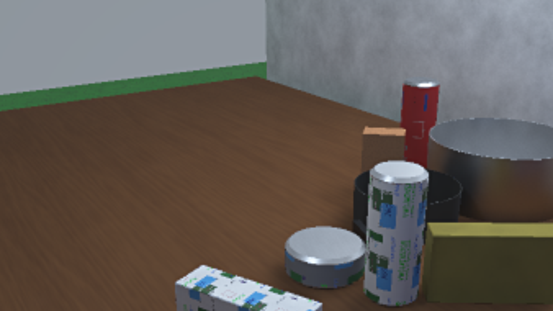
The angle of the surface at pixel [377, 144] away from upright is 0°.
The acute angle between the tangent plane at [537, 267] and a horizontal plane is 90°.
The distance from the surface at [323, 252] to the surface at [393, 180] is 122 millimetres.
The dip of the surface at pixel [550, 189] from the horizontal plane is 88°.
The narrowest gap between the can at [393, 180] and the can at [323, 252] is 11 millimetres.
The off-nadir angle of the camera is 72°.
